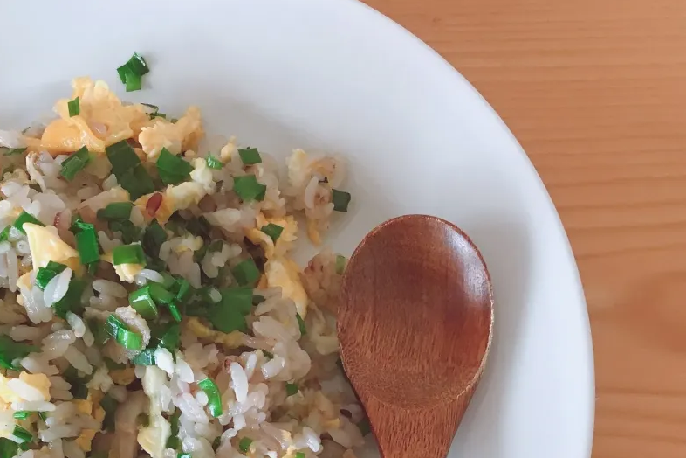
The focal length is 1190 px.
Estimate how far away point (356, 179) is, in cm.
34.5
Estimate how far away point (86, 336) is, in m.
0.319
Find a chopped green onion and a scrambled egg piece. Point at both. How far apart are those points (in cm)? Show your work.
Chopped green onion: at (4, 350), depth ≈ 31.0 cm
Scrambled egg piece: at (92, 121), depth ≈ 33.8 cm
Offset in the image plane ≈ 6.9 cm
Depth offset = 33.8 − 31.0 = 2.8 cm
Distance = √(offset in the image plane² + depth offset²) = √(6.9² + 2.8²) = 7.4 cm
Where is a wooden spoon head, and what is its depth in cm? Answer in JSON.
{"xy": [415, 313], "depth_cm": 32.7}
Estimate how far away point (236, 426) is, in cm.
32.1
